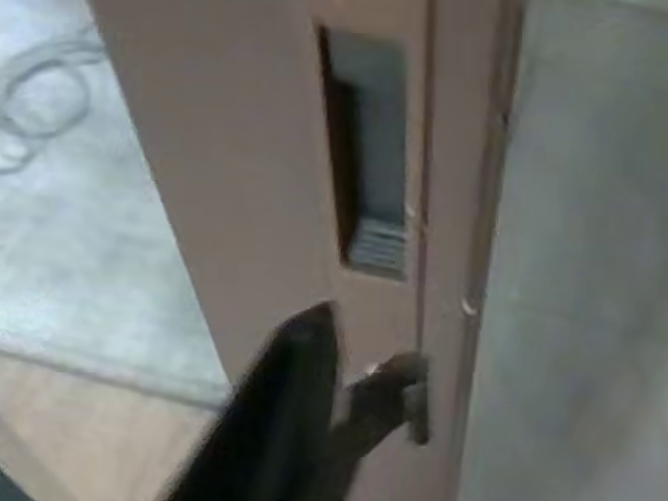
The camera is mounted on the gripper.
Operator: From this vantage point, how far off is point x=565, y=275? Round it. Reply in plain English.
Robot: The range from the camera to point x=565, y=275 is 1.3 m.
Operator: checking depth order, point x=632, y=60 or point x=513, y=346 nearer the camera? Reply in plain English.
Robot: Between point x=632, y=60 and point x=513, y=346, the one more in the foreground is point x=513, y=346.
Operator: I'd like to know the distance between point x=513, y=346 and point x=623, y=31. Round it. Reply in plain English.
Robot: The vector from point x=513, y=346 to point x=623, y=31 has a length of 0.7 m.
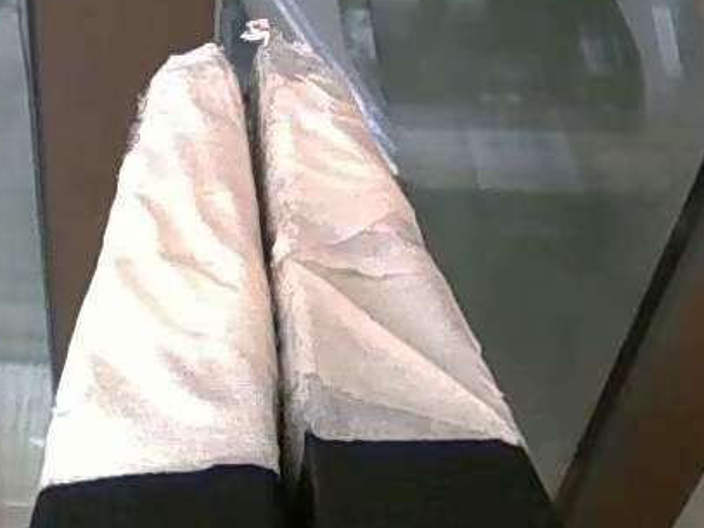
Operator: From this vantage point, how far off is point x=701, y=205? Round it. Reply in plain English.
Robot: The range from the camera to point x=701, y=205 is 0.7 m.
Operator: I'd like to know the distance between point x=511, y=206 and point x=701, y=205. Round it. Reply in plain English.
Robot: The vector from point x=511, y=206 to point x=701, y=205 has a length of 0.1 m.
